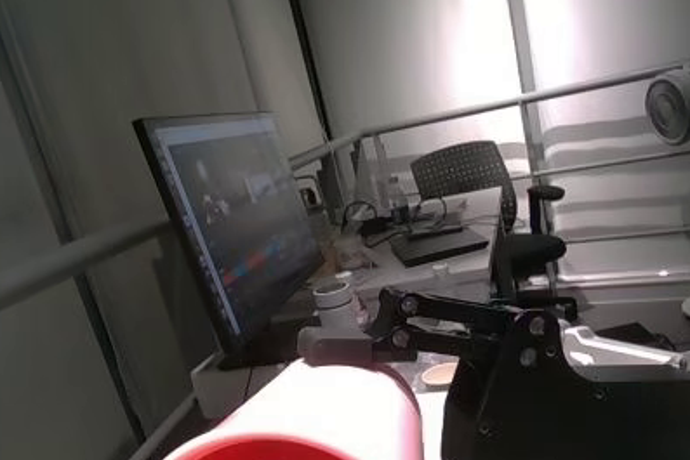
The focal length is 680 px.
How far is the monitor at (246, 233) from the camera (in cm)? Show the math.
Actual size ≈ 37.4 cm
Opposite edges: (201, 117), (277, 311)
Size in pixels = sqrt((277 - 201)^2 + (311 - 117)^2) = 208 px
Depth = focal length * actual size / size in pixels = 680 * 37.4 / 208 = 122.3 cm
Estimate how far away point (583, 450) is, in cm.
22.5
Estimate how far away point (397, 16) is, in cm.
317.7
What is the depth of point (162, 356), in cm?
161.9
